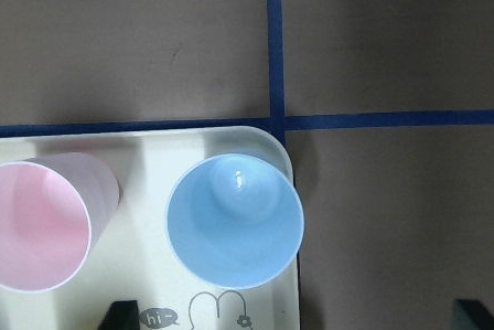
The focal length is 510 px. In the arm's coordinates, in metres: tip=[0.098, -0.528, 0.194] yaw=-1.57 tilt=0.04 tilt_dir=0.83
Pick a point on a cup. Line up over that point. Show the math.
Cup: at (35, 213)
Going straight down, the gripper lands at: (291, 207)
Gap right in the image ≈ -0.171 m
Gap up in the image ≈ -0.013 m
Image right, in the arm's axes = (cos(yaw), sin(yaw)) = (cos(-1.57), sin(-1.57)) = (0.001, -1.000)
Image up, in the arm's axes = (-sin(yaw), cos(yaw)) = (1.000, 0.001)
Move = gap right * image right + gap up * image up = -0.171 * (0.001, -1.000) + (-0.013) * (1.000, 0.001) = (-0.013, 0.171) m
Goal = tip + move = (0.098, -0.528) + (-0.013, 0.171) = (0.085, -0.357) m
Length of the move = sqrt((-0.013)^2 + 0.171^2) = 0.171 m
Lined up before the move (within 0.02 m)? 0.171 >= 0.02, so no
